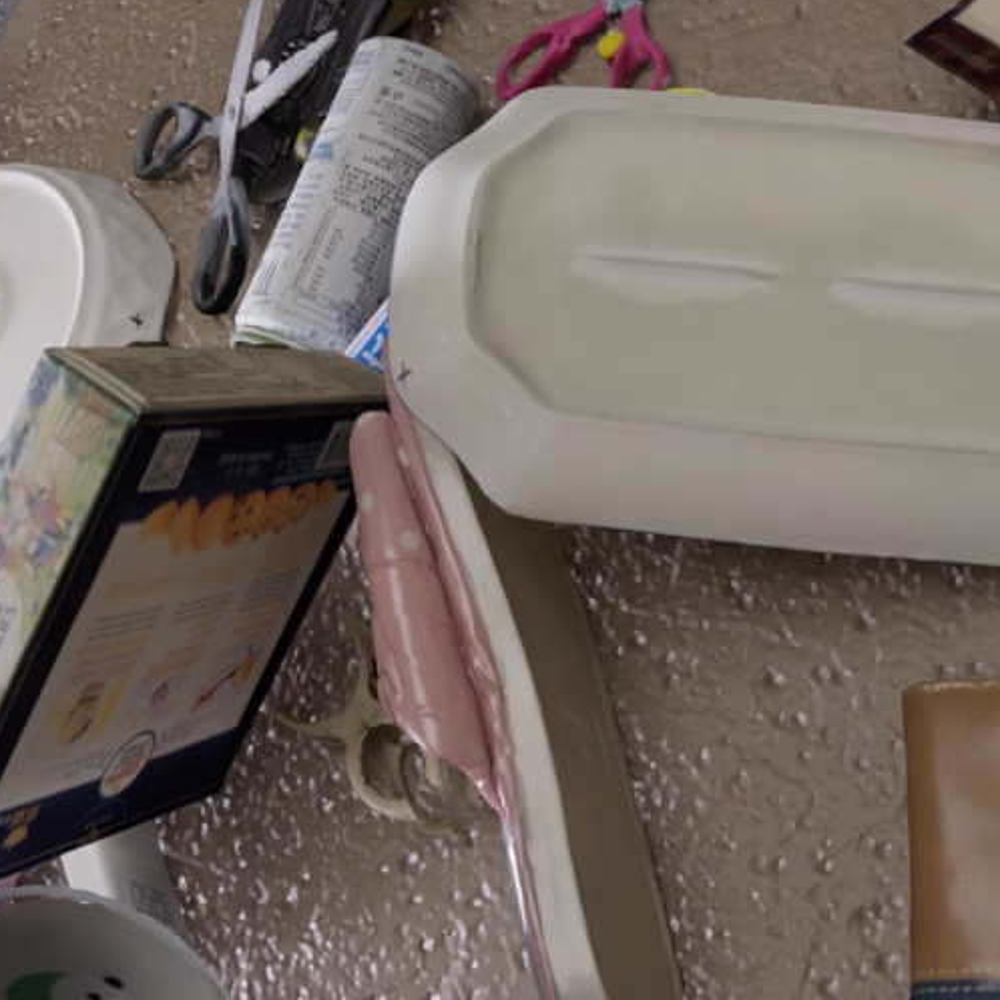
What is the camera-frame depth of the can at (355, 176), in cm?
78.0
